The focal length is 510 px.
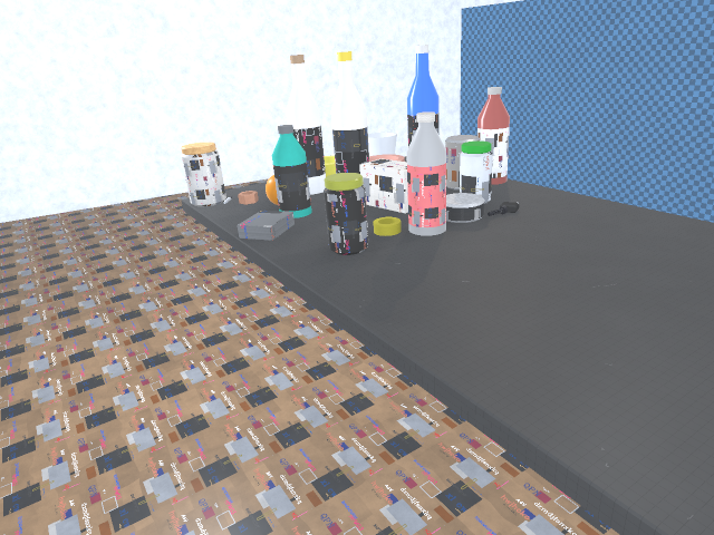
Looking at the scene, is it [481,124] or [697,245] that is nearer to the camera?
[697,245]

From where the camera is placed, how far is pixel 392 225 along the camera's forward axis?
905 mm

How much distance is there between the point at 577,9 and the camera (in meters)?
1.24

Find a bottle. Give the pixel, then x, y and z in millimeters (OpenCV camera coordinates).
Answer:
(426, 178), at (116, -148, 858)

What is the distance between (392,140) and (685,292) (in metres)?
0.86

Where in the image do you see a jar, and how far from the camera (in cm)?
(203, 174), 113.3 cm

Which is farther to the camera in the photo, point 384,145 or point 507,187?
point 384,145

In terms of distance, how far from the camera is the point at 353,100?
1.06 meters

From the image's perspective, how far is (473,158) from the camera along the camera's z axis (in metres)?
1.00

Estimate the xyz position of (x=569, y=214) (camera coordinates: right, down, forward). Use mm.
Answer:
(392, -98, 949)

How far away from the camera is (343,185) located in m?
0.79

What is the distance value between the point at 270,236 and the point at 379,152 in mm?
552

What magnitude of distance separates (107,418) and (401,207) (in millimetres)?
1101

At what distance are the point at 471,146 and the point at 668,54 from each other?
0.51 meters

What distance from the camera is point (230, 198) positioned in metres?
1.20

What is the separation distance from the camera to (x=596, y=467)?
40.3cm

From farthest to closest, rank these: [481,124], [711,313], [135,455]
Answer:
1. [135,455]
2. [481,124]
3. [711,313]

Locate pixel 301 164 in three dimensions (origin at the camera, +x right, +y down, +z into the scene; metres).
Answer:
(-0.108, -0.203, 1.012)

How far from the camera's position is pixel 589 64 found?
1.25 m
